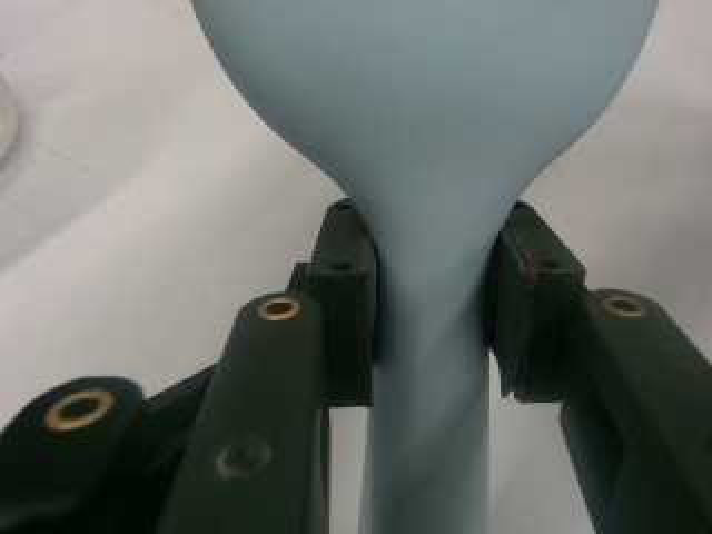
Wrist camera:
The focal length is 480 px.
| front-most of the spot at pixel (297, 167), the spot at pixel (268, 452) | The spot at pixel (268, 452) |
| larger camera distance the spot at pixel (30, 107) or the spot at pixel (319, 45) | The spot at pixel (30, 107) |
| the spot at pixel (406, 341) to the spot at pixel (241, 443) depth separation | 3.9 cm |
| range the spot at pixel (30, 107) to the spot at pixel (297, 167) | 14.3 cm |
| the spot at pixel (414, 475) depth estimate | 9.0 cm |
